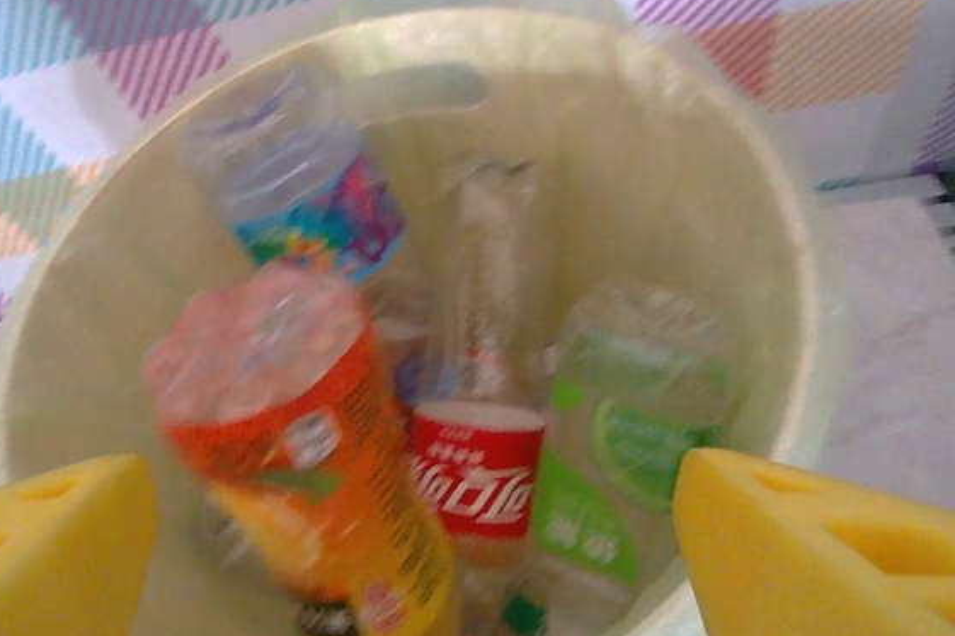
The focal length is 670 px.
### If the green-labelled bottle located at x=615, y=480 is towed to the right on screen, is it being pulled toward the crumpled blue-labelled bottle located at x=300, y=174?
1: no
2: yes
1

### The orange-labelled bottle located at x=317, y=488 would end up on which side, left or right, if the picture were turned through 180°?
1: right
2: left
1

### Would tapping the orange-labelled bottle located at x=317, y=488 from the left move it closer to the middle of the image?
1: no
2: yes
2

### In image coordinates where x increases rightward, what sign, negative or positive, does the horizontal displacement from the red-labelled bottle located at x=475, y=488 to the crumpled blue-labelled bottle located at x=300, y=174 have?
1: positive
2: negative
2

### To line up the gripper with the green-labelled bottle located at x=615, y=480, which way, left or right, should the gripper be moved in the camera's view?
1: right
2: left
1

